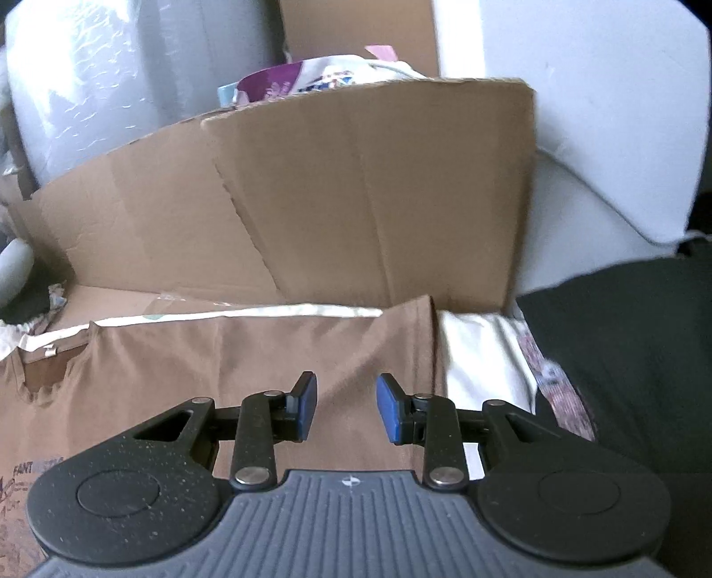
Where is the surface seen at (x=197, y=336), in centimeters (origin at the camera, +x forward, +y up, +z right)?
(30.8, -4.0, -15.8)

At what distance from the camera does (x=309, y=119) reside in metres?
0.19

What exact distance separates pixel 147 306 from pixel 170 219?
16.4 cm

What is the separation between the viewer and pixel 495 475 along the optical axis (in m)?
0.05

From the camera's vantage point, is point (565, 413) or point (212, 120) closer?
point (565, 413)

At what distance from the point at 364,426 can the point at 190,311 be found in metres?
0.28

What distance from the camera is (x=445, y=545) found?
3.7cm

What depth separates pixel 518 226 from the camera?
0.724ft

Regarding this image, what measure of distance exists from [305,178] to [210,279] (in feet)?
0.68

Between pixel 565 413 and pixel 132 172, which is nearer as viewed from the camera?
pixel 565 413

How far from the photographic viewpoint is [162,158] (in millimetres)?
271

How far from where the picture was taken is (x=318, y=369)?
26.1 cm

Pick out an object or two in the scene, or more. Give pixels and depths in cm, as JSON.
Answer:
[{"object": "cardboard wall", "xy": [356, 200], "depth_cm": 23.7}]

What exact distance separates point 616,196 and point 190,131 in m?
0.38

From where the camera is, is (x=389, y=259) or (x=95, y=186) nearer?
(x=389, y=259)

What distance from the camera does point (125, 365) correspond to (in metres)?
0.29

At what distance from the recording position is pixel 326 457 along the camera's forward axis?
203 millimetres

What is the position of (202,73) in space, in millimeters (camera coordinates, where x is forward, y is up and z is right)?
(334, 306, -205)
